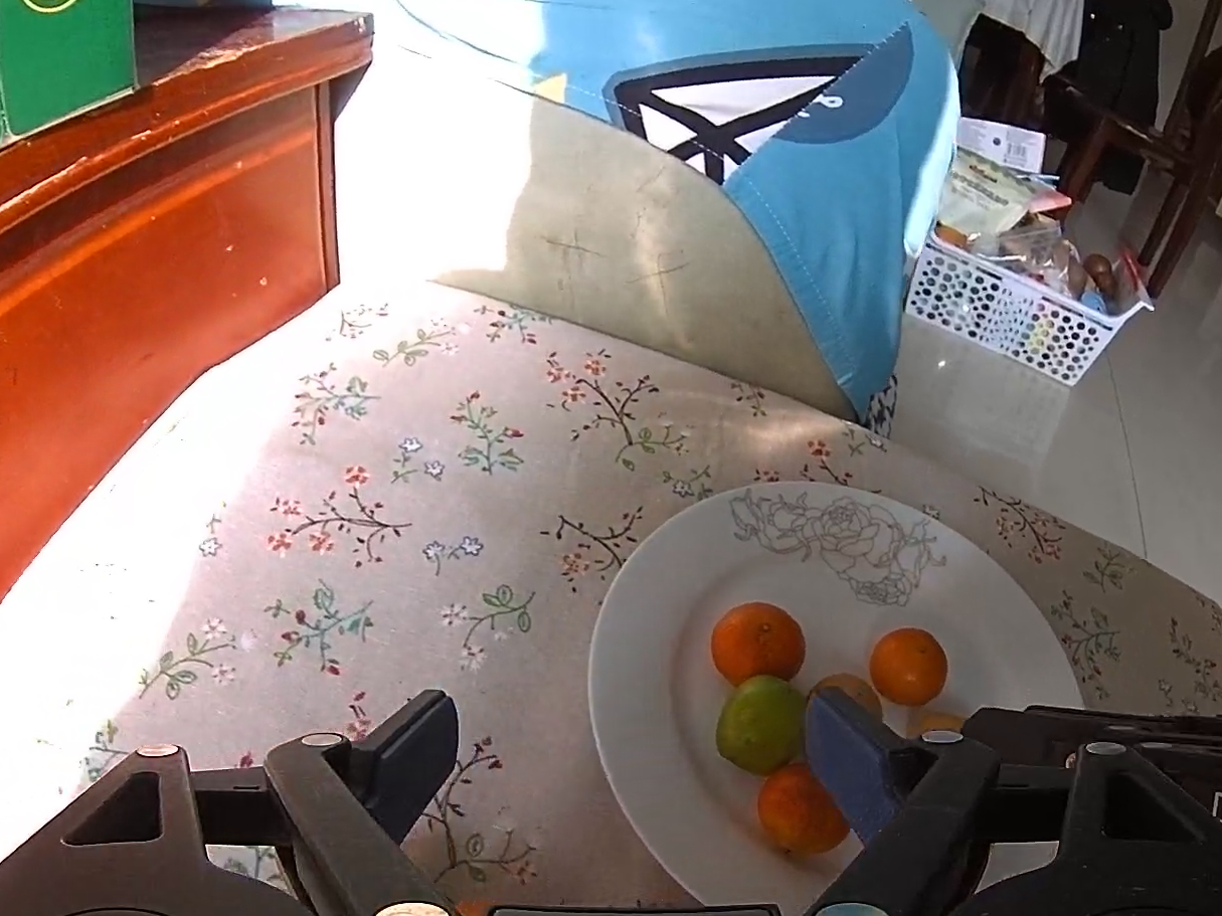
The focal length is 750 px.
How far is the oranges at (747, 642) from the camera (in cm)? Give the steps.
Actual span ≈ 3.3 cm
Edges: (709, 647), (803, 636)
Span in pixels = √((803 - 709)² + (647 - 636)²) = 95 px
Distance from the camera = focal length × actual span / span in pixels = 750 × 3.3 / 95 = 26.1 cm
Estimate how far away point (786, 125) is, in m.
0.288
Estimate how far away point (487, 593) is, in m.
0.281
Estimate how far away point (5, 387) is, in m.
0.214
